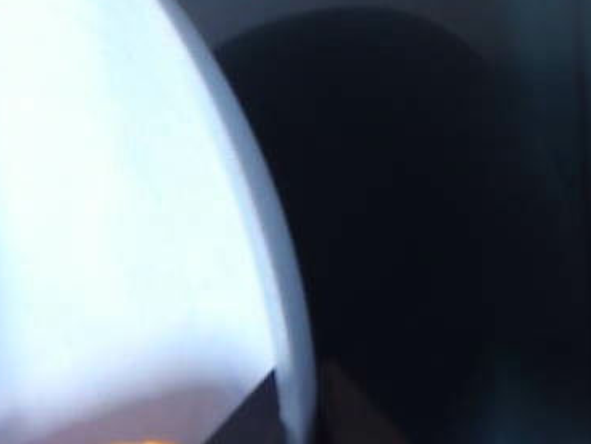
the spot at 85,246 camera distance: 16.3 centimeters
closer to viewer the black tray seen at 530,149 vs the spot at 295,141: the black tray seen at 530,149
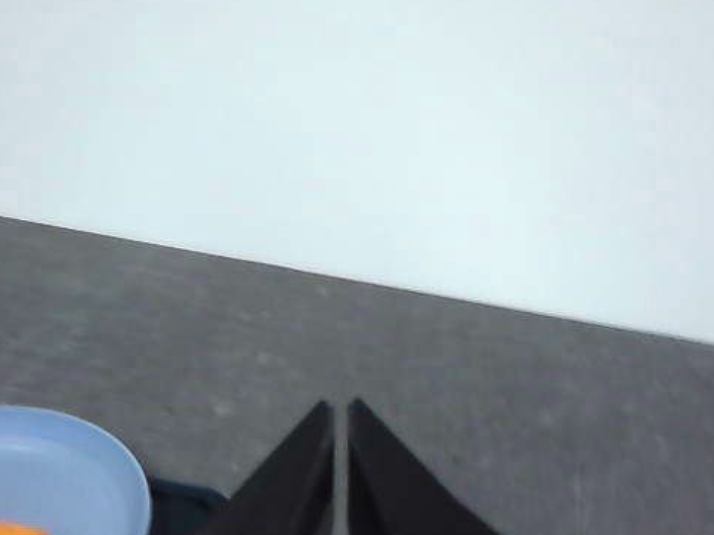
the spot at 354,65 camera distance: 66.4 centimeters
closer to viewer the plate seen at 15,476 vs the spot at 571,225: the plate seen at 15,476
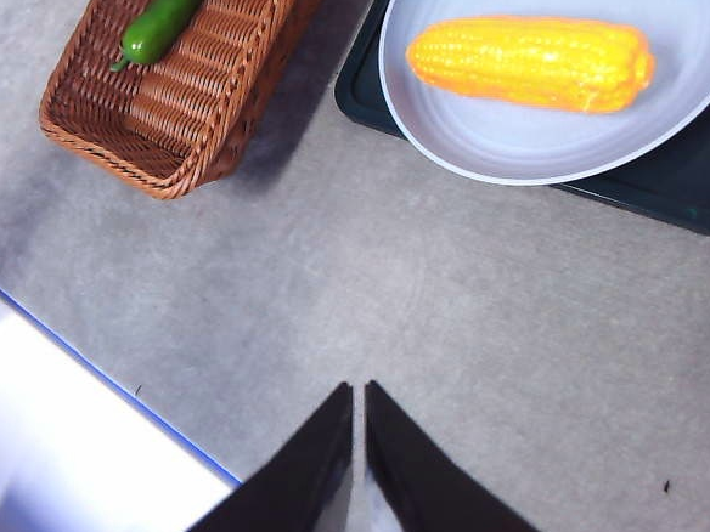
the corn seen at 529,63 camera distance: 28.4 centimeters
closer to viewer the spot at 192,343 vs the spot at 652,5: the spot at 652,5
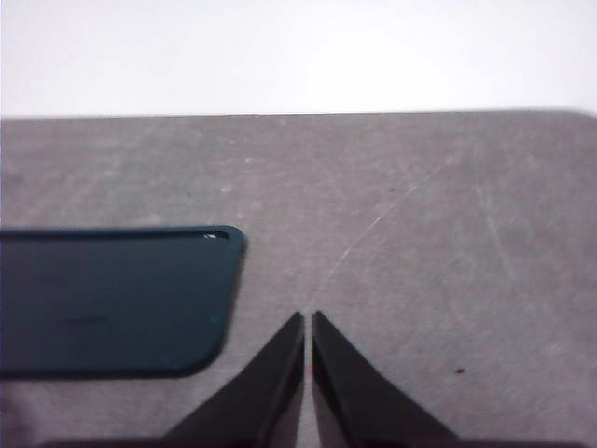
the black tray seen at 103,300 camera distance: 31.5 centimeters
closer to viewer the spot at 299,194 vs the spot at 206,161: the spot at 299,194
